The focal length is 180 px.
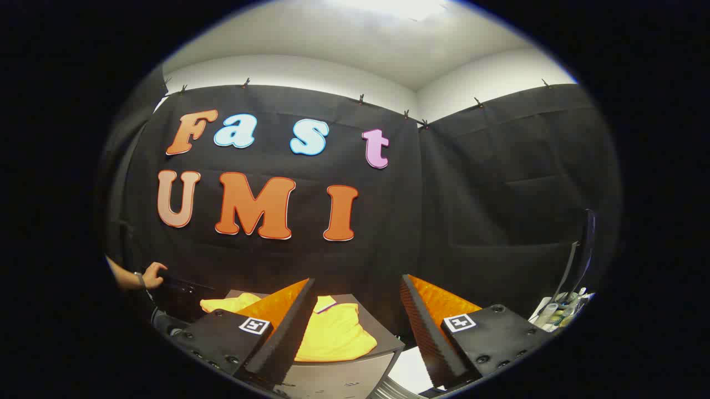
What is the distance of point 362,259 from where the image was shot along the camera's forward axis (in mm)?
947

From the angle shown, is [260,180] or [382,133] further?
[382,133]

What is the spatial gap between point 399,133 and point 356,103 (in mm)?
395

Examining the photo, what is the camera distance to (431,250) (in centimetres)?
103.1

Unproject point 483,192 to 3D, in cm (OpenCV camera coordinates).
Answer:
(66.8, -9.2, 81.8)

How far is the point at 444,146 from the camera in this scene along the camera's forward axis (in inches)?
41.89

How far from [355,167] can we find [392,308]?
3.445ft

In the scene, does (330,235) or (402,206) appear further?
(402,206)

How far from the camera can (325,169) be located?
91.2 centimetres

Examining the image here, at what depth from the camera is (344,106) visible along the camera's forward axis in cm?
104.2

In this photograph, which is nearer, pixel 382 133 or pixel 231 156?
pixel 231 156

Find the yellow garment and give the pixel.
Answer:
(333,336)

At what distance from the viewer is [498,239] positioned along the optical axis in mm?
705

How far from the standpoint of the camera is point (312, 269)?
0.825 meters

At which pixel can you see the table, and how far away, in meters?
[388, 339], 0.263 meters

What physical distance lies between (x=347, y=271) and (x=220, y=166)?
35.62 inches

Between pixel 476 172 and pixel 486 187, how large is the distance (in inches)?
4.67

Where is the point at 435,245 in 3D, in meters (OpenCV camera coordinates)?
(0.457, 0.273, 1.022)

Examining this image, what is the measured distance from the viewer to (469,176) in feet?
2.951
